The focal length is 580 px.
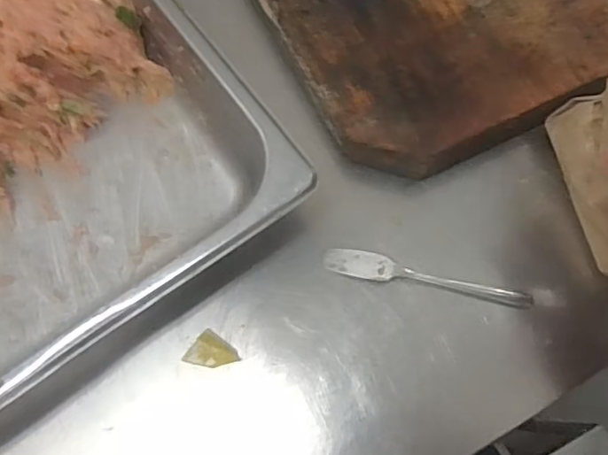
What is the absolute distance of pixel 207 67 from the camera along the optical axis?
0.366m

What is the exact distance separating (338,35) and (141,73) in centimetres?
14.4

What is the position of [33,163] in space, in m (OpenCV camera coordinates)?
(-0.195, -0.046, 0.417)

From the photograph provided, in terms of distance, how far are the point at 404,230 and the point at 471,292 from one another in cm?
6.3

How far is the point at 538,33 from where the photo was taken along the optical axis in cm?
40.3

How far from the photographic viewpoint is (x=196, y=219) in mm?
401

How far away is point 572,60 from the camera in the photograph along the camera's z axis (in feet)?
1.305

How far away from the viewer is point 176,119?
42.2 centimetres

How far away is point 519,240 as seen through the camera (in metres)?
0.413

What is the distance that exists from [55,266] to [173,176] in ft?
0.327

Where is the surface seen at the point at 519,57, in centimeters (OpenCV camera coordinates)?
(14.8, -11.7, 39.8)

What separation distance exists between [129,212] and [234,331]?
0.367 ft

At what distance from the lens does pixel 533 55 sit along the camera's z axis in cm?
39.9

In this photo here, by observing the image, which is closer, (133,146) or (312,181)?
(312,181)

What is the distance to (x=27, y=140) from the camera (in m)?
0.409

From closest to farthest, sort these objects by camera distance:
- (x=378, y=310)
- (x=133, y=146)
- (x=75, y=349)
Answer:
1. (x=75, y=349)
2. (x=378, y=310)
3. (x=133, y=146)

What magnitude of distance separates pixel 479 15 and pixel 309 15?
0.394 ft

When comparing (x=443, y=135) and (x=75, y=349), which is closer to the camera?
(x=75, y=349)

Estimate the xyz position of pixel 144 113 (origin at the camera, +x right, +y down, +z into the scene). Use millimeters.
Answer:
(-117, -84, 426)

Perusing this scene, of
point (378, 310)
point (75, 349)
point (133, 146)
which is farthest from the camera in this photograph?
point (133, 146)

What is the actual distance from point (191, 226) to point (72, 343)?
0.387ft

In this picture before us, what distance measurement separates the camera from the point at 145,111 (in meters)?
0.427
